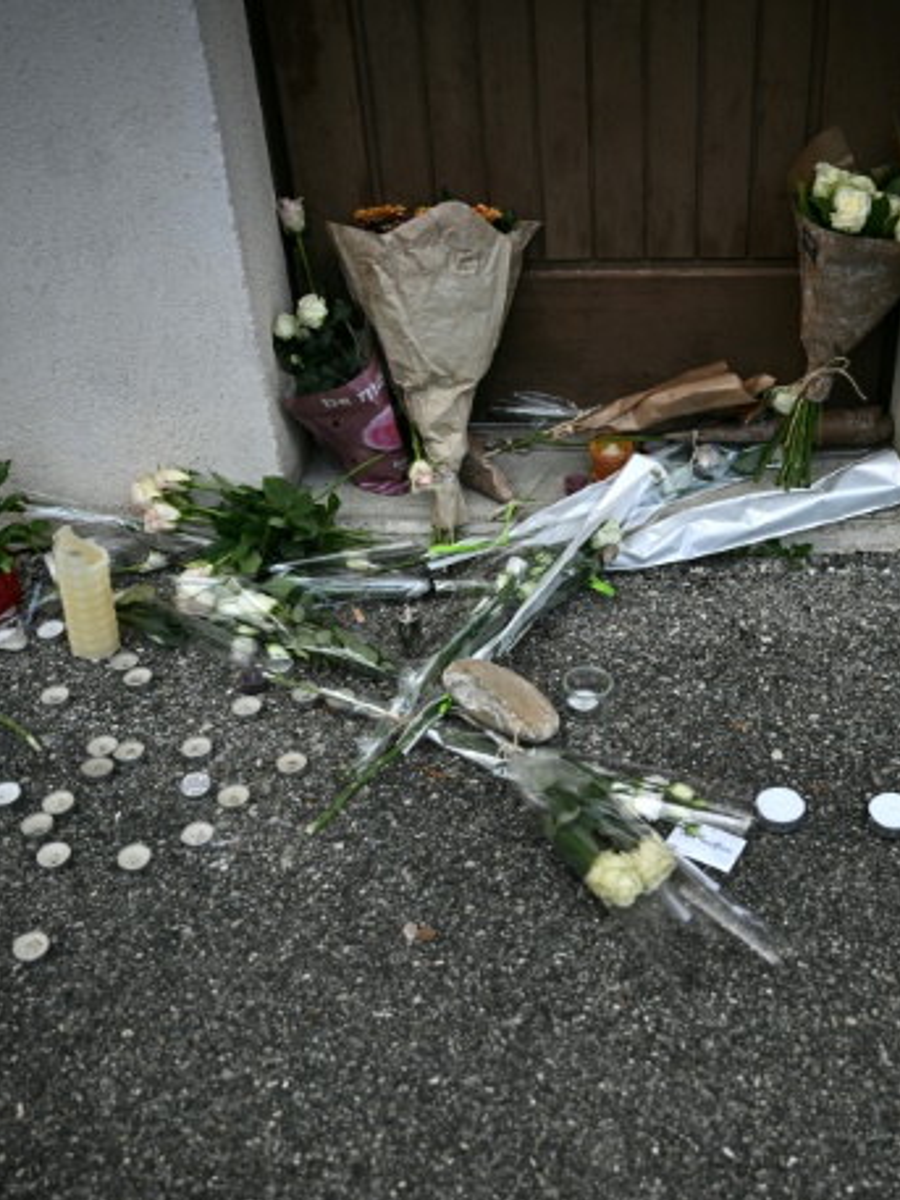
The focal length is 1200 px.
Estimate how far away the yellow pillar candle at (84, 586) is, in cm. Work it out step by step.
Opposite edges: (70, 526), (93, 662)
Real size ≈ 37.3 cm
Size in the image = √((93 - 70)² + (662 - 526)²) = 138 px
Depth = focal length · real size / size in the image = 1200 · 37.3 / 138 = 324.3 cm
